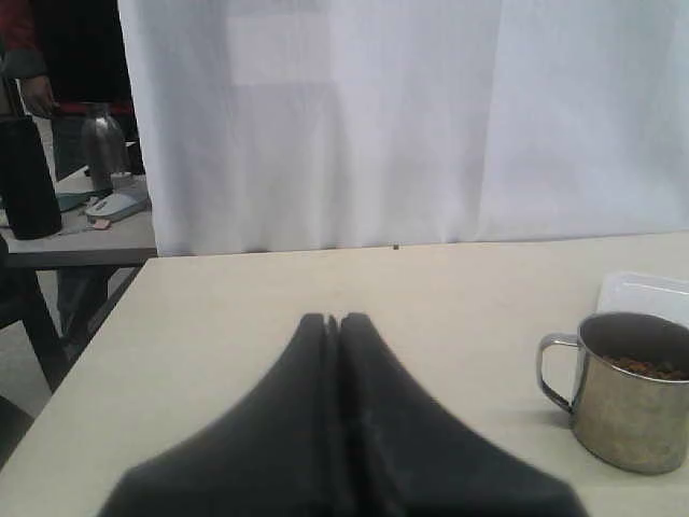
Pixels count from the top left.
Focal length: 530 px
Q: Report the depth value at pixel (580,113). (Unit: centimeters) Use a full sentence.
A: Pixel (580,113) sits 62.4 centimeters from the camera.
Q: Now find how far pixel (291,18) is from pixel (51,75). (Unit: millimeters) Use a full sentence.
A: In the real scene, pixel (51,75) and pixel (291,18) are separated by 411 millimeters, point to point.
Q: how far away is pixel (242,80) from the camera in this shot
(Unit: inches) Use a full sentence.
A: The depth of pixel (242,80) is 23.3 inches.
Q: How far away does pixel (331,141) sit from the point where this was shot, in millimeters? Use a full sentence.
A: Pixel (331,141) lies at roughly 624 millimeters from the camera.
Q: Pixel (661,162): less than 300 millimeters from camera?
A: no
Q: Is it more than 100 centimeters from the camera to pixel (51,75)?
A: no
